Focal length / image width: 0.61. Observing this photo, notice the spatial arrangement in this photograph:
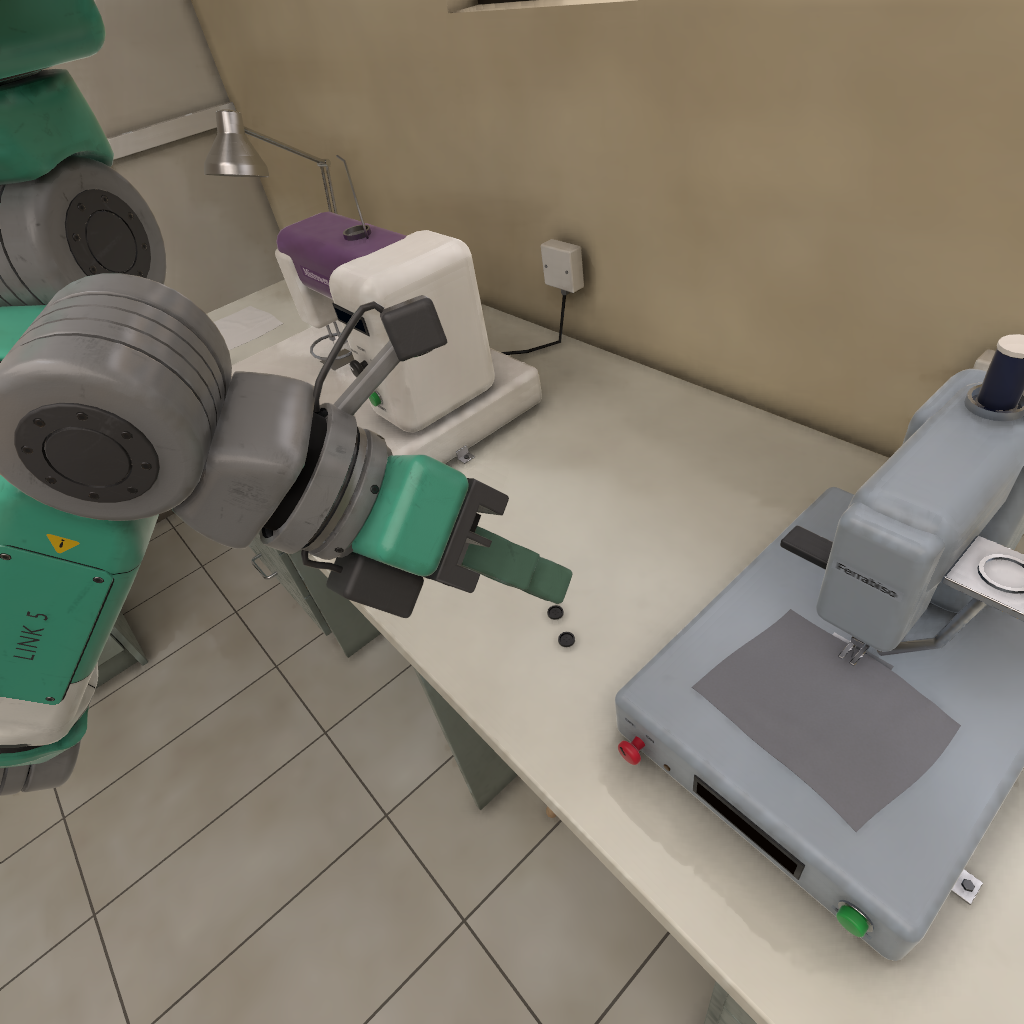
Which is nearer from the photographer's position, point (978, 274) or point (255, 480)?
point (255, 480)

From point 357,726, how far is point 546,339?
1.078m

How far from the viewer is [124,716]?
1795 mm

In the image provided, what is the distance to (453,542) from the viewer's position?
0.272 metres

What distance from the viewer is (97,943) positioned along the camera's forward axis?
137.4 centimetres

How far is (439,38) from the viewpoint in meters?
1.181

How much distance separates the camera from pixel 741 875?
582mm

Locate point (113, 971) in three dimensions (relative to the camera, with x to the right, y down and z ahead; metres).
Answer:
(-0.826, 0.953, 1.331)

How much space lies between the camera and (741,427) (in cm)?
104.4

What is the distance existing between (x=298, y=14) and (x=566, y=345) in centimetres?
100.9

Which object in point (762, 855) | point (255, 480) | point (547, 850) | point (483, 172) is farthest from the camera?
point (547, 850)

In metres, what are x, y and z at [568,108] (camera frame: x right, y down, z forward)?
(0.092, -0.660, 1.050)

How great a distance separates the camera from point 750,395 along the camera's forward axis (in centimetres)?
109.1

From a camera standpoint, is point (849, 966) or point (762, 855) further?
point (762, 855)

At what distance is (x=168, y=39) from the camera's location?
1.828m

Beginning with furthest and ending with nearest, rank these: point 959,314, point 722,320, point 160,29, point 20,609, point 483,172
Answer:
point 160,29 → point 483,172 → point 722,320 → point 959,314 → point 20,609

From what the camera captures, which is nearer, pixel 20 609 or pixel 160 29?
pixel 20 609

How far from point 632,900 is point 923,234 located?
124.6cm

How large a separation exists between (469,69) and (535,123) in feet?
0.589

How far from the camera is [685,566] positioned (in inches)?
33.53

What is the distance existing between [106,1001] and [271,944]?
0.336 meters

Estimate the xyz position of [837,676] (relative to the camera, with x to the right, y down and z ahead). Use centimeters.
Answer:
(31.7, 16.0, 62.6)

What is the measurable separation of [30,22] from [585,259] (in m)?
0.951
